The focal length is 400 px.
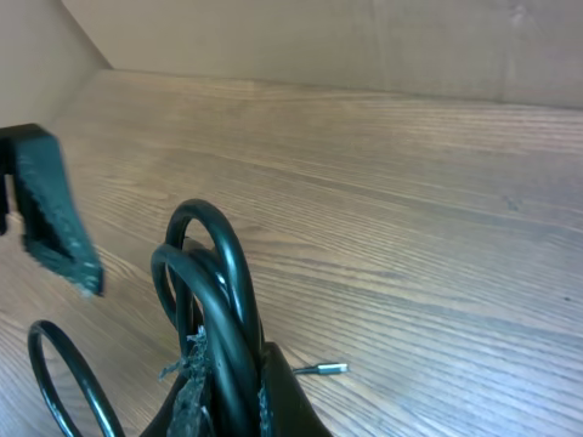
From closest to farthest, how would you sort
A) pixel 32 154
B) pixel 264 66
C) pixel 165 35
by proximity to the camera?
pixel 32 154 → pixel 264 66 → pixel 165 35

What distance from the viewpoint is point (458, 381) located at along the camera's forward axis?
1.207 ft

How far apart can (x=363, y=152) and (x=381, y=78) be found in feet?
0.377

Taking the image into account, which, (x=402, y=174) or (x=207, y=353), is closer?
(x=207, y=353)

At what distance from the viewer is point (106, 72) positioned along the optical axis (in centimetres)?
90.4

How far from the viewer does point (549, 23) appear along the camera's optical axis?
411mm

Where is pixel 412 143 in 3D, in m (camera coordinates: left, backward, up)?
(-0.151, -0.516, 0.095)

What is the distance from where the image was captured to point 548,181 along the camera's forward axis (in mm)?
438

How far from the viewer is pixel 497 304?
392 mm

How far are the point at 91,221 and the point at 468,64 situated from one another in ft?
1.973

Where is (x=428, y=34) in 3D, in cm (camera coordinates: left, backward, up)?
(-15.8, -47.5, 21.5)

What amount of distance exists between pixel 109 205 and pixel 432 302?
0.520m

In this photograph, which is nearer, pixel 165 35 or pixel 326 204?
pixel 326 204

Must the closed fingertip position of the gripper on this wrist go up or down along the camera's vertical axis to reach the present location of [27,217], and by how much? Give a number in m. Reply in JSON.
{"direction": "up", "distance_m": 0.035}

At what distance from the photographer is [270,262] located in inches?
19.34

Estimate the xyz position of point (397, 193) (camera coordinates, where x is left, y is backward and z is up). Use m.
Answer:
(-0.125, -0.486, 0.030)

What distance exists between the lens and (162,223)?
22.97 inches

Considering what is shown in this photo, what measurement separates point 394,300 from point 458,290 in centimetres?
6.2

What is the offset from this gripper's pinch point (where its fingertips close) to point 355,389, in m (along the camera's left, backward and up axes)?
(-0.071, -0.295, -0.131)

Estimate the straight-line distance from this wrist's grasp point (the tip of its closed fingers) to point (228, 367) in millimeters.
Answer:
20

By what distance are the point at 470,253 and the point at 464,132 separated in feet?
0.530

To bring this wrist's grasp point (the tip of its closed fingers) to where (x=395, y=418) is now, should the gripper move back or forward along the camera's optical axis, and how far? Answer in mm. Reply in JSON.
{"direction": "forward", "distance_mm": 273}

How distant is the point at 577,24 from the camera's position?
40.2cm

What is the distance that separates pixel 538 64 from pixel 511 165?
4.35 inches

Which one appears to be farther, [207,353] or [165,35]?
[165,35]

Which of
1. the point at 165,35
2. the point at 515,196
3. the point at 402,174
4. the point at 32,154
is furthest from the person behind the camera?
the point at 165,35

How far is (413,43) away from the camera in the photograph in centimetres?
49.2
